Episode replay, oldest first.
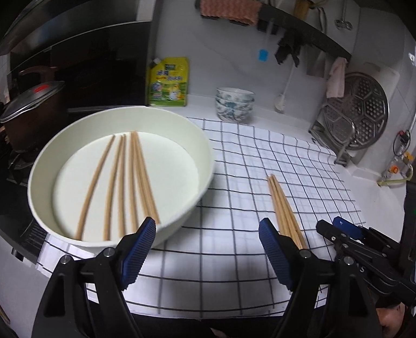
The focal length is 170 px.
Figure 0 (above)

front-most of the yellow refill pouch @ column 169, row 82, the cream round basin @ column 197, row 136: cream round basin
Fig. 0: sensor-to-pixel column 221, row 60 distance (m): 0.472
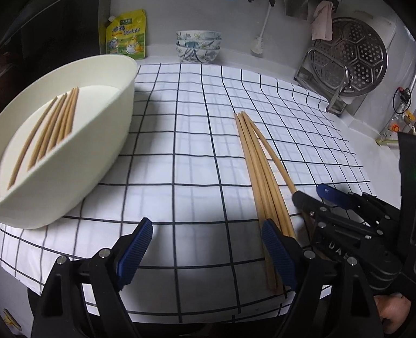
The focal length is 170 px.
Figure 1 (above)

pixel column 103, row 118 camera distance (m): 0.099
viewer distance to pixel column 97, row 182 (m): 0.145
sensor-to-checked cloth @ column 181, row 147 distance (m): 0.192
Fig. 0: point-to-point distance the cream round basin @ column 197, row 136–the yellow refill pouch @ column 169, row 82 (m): 0.342
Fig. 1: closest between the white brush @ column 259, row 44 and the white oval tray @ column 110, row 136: white oval tray
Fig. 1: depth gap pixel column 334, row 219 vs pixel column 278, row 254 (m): 0.023
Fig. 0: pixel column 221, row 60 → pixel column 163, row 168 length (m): 0.432
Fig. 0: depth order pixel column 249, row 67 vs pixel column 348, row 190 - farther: pixel column 249, row 67
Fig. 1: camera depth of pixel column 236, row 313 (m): 0.093
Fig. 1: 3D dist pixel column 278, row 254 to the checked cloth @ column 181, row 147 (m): 0.153
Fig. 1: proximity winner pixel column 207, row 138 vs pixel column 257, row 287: pixel column 257, row 287
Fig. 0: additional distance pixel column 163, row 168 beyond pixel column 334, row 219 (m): 0.086
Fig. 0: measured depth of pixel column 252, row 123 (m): 0.548
